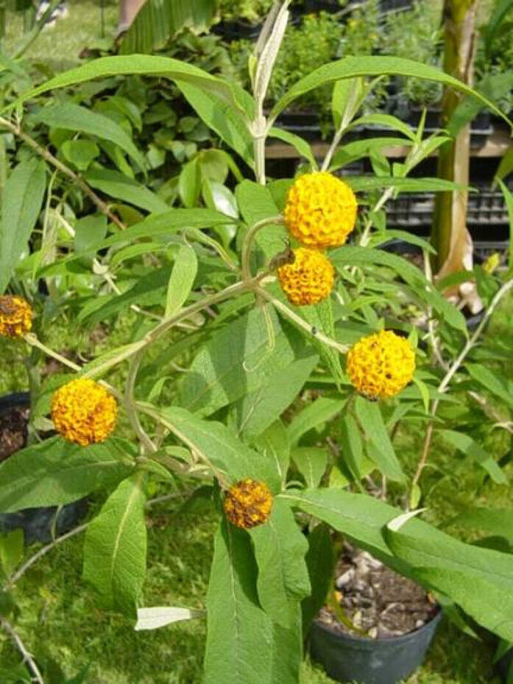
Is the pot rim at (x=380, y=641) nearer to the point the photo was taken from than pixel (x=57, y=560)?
yep
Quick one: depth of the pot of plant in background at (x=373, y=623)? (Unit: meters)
1.90
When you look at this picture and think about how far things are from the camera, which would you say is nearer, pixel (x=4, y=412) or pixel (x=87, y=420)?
pixel (x=87, y=420)
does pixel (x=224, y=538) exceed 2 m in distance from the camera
nope
